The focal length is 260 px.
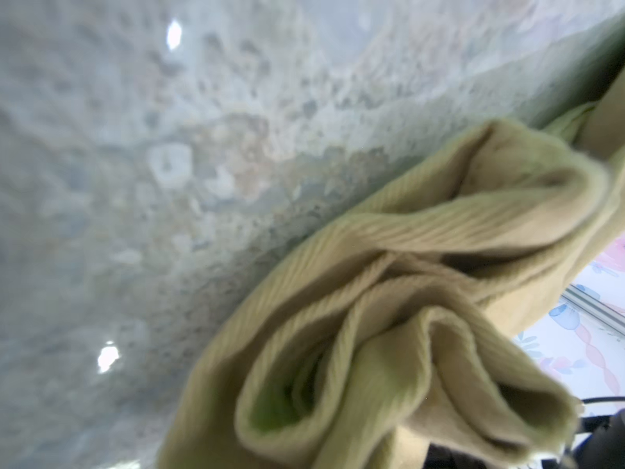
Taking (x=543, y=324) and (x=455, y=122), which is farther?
(x=543, y=324)

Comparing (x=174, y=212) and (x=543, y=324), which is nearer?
(x=174, y=212)

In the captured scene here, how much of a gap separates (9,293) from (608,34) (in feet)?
0.575

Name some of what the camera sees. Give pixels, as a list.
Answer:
- tan cloth [433, 252]

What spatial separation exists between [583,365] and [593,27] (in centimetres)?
85.5

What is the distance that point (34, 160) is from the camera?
0.101 feet

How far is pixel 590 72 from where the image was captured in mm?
105

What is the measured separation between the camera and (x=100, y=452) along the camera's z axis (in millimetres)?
59

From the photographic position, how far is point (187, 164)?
0.039 metres

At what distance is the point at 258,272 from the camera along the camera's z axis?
58 mm

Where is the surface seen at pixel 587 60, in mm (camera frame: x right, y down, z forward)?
(101, -60, 97)

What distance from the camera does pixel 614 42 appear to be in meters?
0.102

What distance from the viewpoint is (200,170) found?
41mm

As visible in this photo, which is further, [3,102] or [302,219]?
[302,219]

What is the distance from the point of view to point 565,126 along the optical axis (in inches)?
3.88

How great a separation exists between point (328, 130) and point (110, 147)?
34 millimetres

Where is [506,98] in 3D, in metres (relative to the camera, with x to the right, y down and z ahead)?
(0.058, -0.038, 0.078)

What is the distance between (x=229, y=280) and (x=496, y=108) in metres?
0.087
